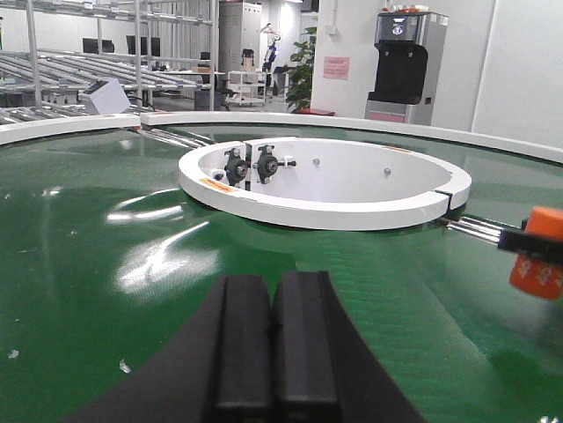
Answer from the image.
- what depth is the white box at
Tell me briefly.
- 1.706 metres or so.
